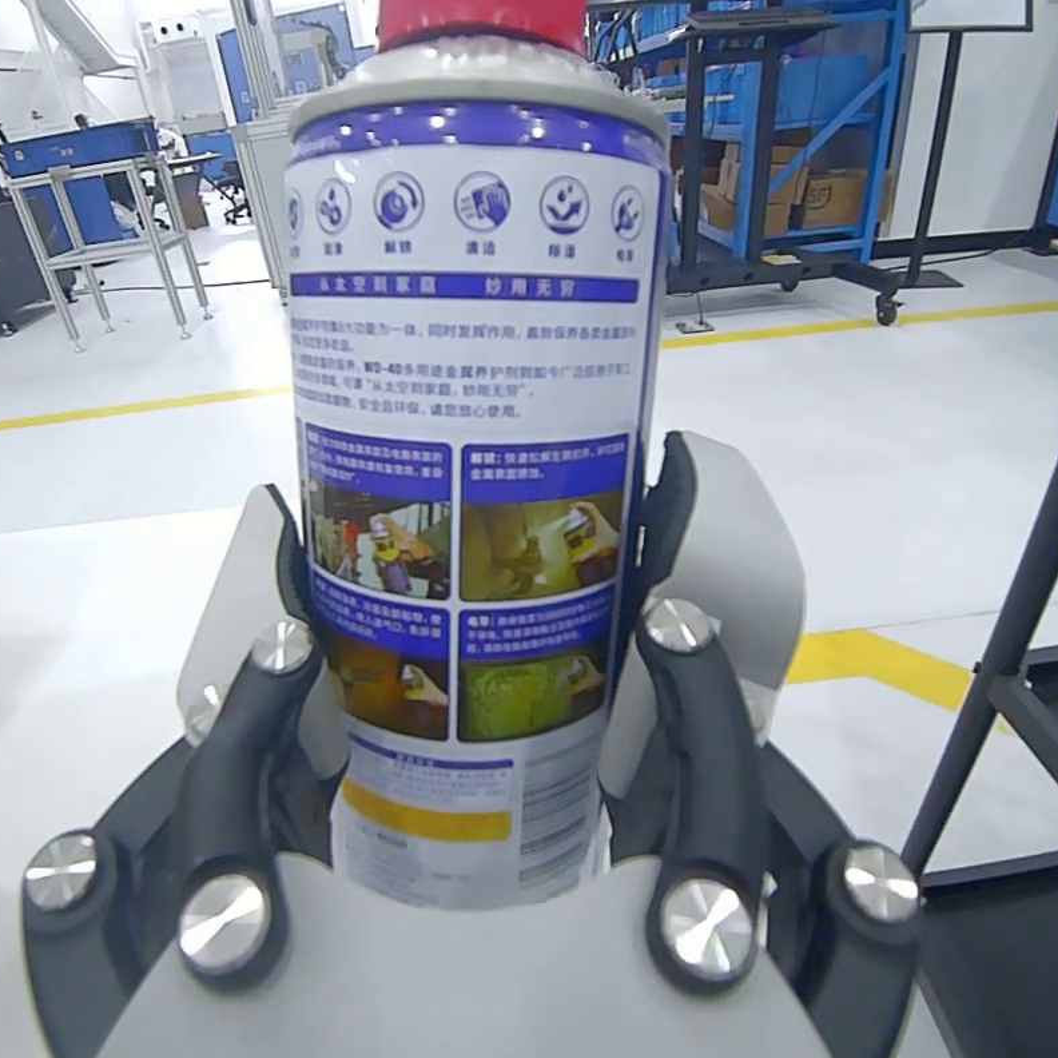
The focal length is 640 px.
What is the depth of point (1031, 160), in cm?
270.1
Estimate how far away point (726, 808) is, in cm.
6.4
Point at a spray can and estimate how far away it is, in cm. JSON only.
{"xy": [476, 191], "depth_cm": 7.8}
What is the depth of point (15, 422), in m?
2.507
